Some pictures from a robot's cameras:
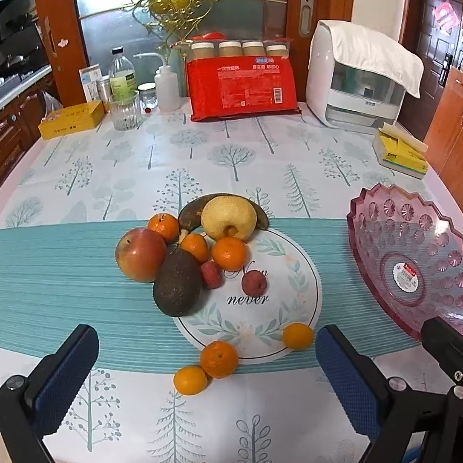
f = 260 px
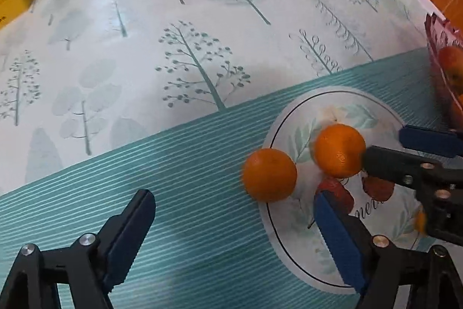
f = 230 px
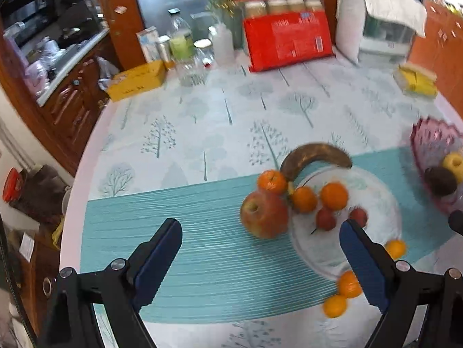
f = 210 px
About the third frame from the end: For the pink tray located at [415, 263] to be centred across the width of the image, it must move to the left.
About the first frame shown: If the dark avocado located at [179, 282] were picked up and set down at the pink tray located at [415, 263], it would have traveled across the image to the right.
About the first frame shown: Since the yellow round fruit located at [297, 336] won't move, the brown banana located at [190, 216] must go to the right in the image to meet it.
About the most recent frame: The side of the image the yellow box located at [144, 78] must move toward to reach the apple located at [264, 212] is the right.
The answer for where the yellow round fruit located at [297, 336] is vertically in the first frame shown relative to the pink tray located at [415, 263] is down.
